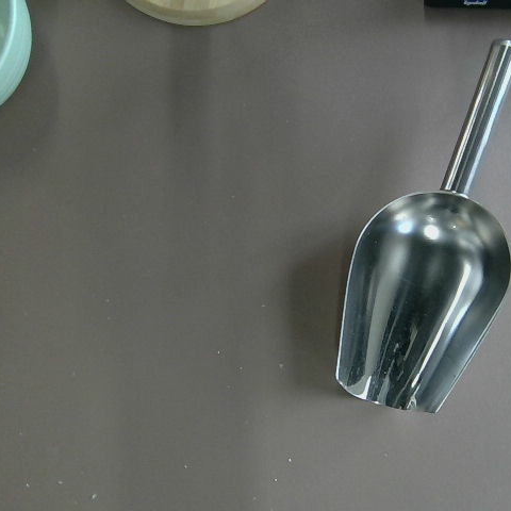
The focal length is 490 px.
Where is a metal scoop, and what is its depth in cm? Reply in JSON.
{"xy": [428, 310], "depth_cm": 32.2}
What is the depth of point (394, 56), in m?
0.35
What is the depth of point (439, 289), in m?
0.32
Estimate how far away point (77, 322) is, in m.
0.34
